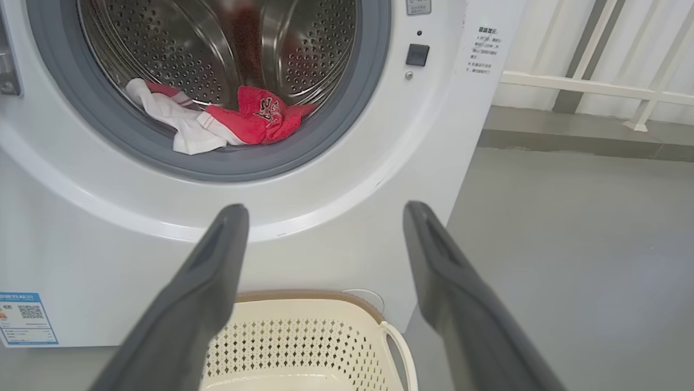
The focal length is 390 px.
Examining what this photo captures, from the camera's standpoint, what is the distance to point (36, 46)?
32.1 cm

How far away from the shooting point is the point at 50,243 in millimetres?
421

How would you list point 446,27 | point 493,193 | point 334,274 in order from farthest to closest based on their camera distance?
point 493,193, point 334,274, point 446,27

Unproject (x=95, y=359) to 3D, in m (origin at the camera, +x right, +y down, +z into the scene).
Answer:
(-0.338, 0.221, 0.510)

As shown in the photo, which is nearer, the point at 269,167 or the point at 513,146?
the point at 269,167

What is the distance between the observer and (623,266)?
102.0cm

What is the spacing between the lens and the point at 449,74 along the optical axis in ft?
1.301

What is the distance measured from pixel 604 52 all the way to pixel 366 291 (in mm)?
1384

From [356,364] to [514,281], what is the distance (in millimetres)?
461

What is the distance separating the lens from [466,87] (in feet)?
1.320

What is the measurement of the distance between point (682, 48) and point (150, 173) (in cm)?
173.0

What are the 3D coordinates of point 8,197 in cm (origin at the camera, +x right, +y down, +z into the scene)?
(-35.3, 0.3, 38.1)

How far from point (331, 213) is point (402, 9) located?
0.240m

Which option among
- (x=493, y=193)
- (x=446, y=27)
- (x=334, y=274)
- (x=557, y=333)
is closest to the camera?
(x=446, y=27)

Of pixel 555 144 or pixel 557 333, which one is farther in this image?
pixel 555 144

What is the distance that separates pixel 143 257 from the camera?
459mm

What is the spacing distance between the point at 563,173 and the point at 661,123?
56.4cm

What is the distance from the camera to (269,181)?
0.457 m

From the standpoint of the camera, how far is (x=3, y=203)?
383mm

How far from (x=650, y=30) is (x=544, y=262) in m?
0.985

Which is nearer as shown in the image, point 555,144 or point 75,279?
point 75,279

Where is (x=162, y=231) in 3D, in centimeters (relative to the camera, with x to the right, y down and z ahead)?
(-22.0, 4.4, 45.7)

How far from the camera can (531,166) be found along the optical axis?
133.3cm
